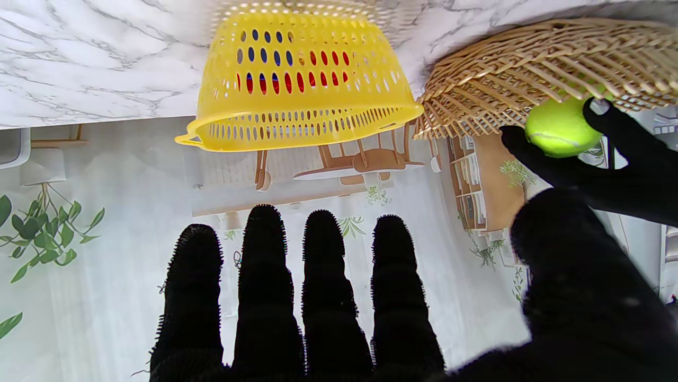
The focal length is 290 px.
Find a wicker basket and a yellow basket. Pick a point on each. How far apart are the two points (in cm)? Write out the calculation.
Wicker basket: pixel (580, 59), depth ~ 22.5 cm
Yellow basket: pixel (304, 86), depth ~ 16.2 cm
Difference across the image ~ 21.6 cm
Depth difference = 22.5 - 16.2 = 6.3 cm
Straight-line distance = sqrt(difference across the image**2 + depth difference**2) = sqrt(21.6**2 + 6.3**2) = 22.5 cm
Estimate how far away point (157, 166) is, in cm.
59.6
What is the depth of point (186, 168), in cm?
61.5
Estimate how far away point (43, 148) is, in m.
0.539
